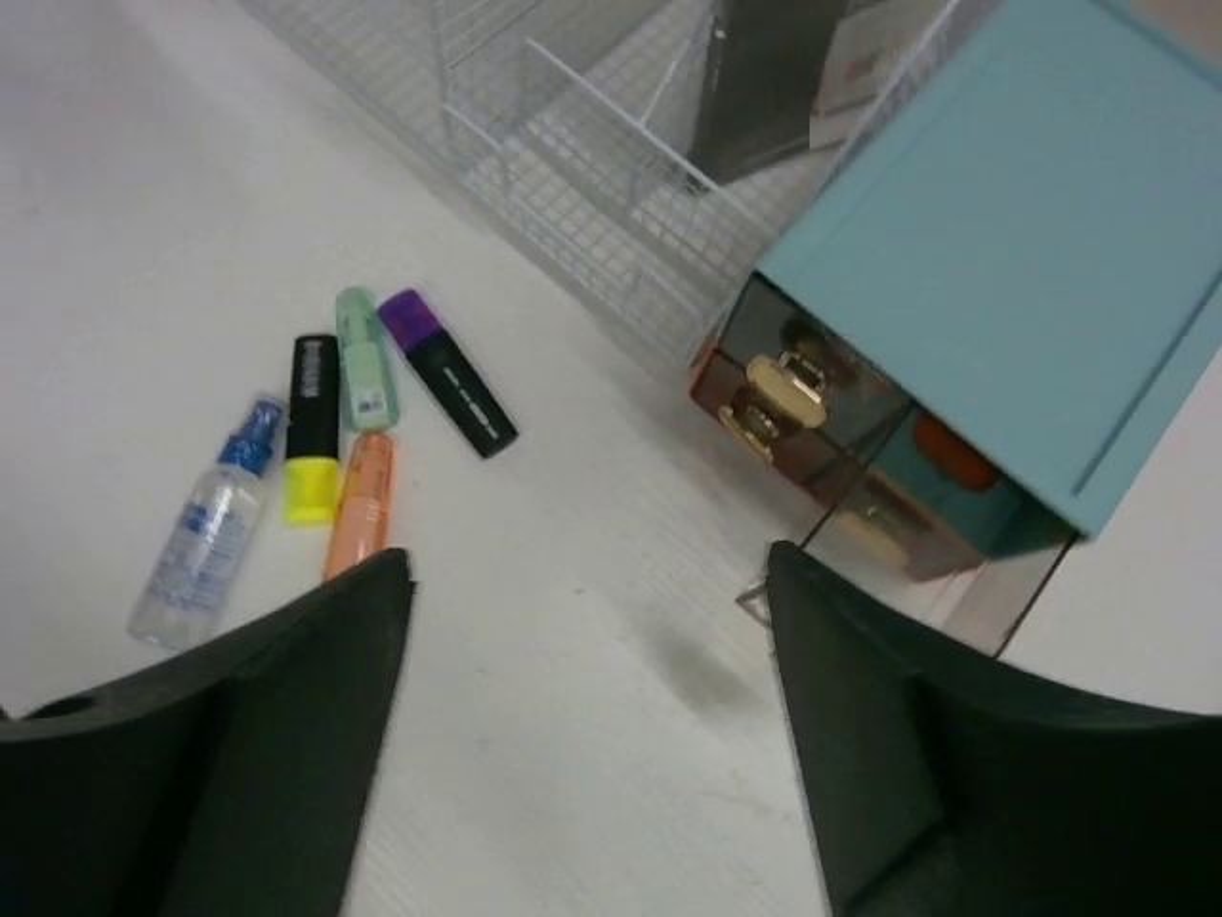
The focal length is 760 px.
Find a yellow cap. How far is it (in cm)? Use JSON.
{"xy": [312, 478], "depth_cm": 38.6}
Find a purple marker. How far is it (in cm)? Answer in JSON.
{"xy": [405, 314], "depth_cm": 41.4}
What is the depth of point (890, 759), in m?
0.083
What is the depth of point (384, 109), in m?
0.467
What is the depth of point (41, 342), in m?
0.408
